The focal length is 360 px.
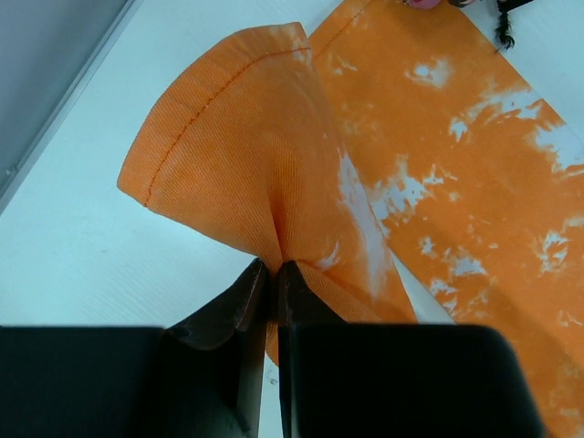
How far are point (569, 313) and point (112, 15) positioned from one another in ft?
1.461

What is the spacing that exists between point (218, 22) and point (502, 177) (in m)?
0.248

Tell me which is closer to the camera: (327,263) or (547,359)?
(327,263)

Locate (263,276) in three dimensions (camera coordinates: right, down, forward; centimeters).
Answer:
(-0.9, 1.8, 12.5)

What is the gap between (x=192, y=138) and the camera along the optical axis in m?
0.115

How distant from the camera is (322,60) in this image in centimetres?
26.5

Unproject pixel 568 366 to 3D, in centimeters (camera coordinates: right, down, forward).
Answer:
(25.1, 12.7, 31.6)

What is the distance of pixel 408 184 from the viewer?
0.285 metres

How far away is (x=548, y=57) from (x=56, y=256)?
1.419 ft

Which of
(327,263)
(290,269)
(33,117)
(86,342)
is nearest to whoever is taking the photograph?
(86,342)

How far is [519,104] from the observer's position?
266 millimetres

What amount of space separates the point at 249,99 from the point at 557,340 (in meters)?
0.347

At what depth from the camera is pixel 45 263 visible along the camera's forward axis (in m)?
0.321

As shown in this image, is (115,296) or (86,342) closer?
(86,342)

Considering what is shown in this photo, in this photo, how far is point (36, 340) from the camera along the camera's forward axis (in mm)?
33

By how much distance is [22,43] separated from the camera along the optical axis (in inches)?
8.94

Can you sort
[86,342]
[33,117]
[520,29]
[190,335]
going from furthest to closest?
[33,117] → [520,29] → [190,335] → [86,342]

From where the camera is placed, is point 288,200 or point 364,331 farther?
point 288,200

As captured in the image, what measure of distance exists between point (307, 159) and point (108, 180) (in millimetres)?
230

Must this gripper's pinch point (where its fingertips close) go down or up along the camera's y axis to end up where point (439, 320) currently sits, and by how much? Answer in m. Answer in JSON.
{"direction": "down", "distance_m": 0.068}

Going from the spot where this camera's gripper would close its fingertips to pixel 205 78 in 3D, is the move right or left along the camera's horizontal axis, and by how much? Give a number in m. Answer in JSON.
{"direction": "left", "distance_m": 0.021}

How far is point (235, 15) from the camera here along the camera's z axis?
0.260 meters

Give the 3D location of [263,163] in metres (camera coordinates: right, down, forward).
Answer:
(-0.009, -0.021, 0.124)

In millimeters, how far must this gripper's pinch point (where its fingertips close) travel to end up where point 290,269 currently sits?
23

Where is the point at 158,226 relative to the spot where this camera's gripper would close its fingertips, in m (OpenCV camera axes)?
(-0.106, -0.015, 0.157)

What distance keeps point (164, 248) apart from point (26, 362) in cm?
29.2

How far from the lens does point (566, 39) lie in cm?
25.5
